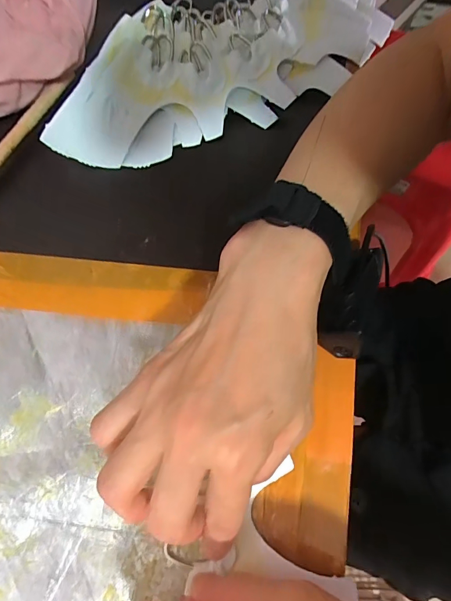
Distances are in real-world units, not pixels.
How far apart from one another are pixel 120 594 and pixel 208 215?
0.863ft

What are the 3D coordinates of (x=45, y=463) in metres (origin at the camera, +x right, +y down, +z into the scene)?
(-0.105, 0.095, 0.228)

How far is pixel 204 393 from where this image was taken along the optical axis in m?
0.171

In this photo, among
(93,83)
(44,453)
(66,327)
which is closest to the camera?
(44,453)

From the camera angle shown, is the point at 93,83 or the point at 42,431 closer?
the point at 42,431

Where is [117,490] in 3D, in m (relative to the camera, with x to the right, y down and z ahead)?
(-0.047, 0.083, 0.170)

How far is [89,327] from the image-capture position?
0.847ft

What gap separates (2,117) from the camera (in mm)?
312

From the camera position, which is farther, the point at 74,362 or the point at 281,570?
the point at 74,362

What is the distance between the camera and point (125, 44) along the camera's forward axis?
28.4 cm

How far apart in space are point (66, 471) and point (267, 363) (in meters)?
0.141

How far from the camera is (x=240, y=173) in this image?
0.319 m

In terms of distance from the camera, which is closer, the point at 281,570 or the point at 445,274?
the point at 281,570

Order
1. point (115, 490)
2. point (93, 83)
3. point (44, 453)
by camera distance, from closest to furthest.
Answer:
point (115, 490) < point (44, 453) < point (93, 83)

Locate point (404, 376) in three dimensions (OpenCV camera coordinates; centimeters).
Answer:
(17.3, 7.4, 37.0)

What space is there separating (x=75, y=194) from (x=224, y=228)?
0.122m

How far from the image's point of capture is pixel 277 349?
0.178 m

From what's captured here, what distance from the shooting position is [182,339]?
7.83 inches

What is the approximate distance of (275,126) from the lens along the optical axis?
1.020 feet

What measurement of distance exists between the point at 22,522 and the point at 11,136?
26.2cm

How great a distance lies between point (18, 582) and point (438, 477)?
0.326m

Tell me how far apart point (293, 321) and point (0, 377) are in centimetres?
18.6

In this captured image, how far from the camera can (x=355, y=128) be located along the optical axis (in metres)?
0.245
